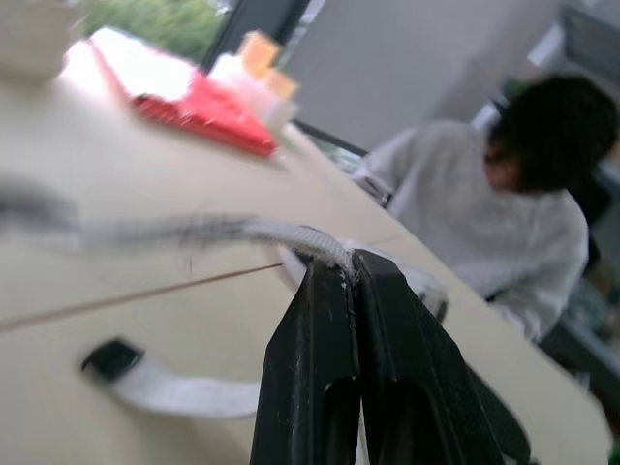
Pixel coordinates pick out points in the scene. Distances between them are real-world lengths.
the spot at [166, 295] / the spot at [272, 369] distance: 17 centimetres
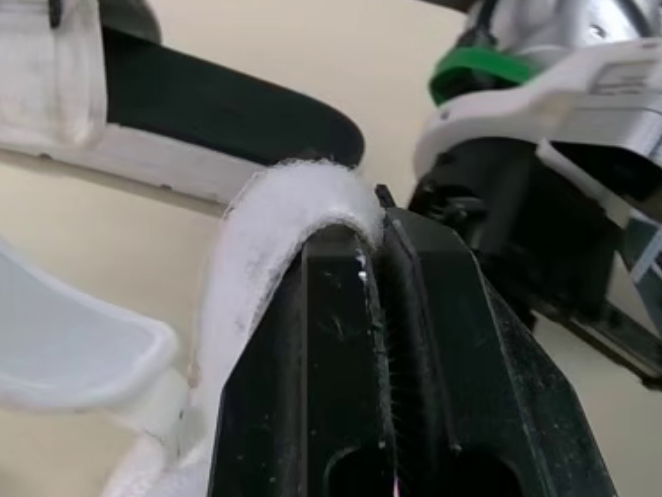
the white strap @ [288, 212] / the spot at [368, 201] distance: 1 centimetre
